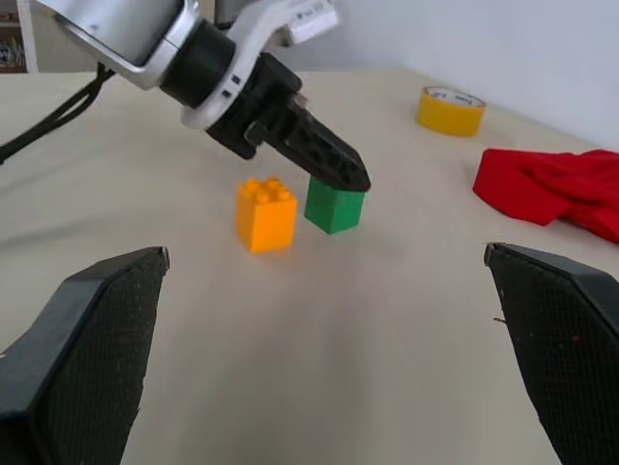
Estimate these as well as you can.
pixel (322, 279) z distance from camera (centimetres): 30.4
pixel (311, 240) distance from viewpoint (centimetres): 34.0
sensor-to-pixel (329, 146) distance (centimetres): 30.6
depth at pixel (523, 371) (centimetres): 8.9
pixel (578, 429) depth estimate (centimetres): 7.2
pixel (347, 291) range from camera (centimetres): 29.7
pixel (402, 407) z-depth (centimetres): 22.5
